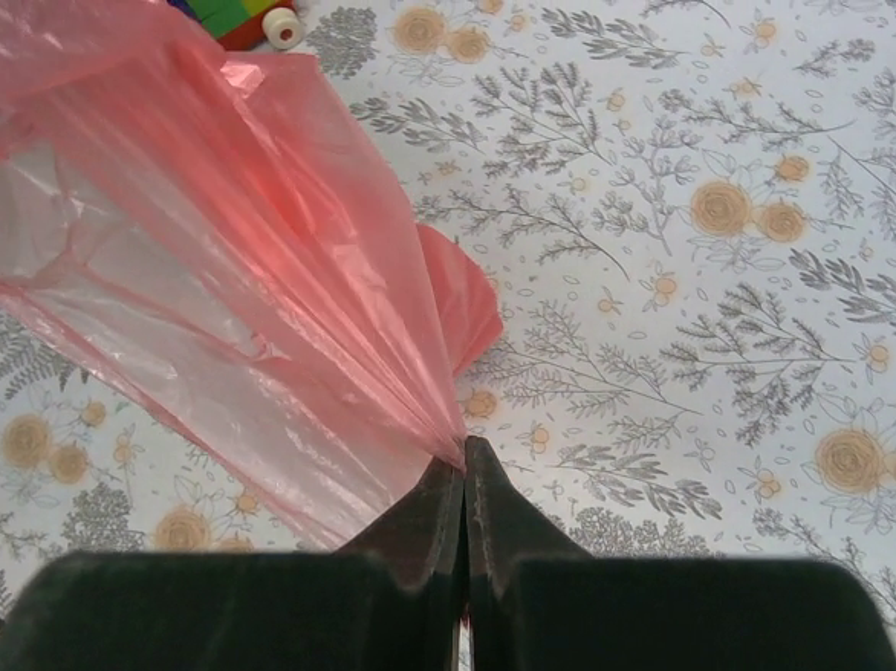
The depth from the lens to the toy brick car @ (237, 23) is 44.1 centimeters.
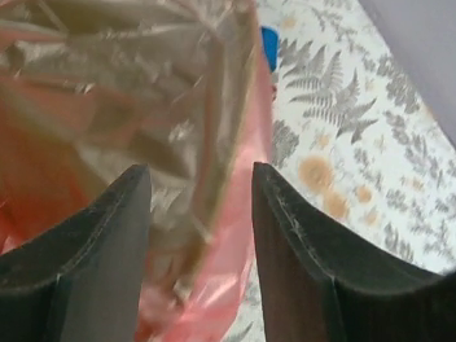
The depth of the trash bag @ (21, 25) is 24.9 centimeters.
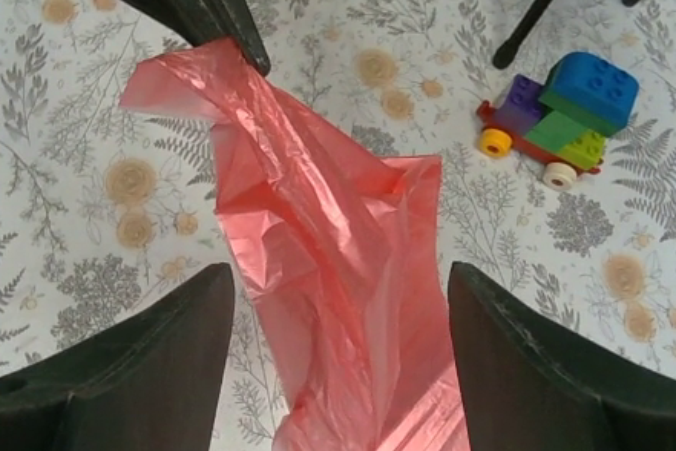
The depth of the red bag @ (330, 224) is 17.8 centimeters.
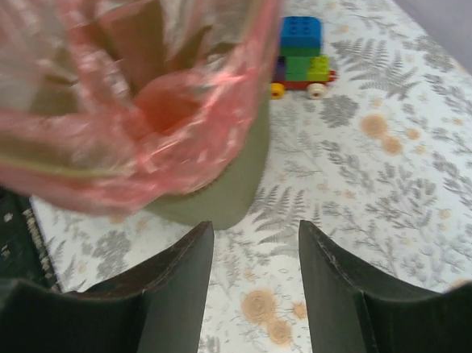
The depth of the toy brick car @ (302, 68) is 46.0 centimeters.
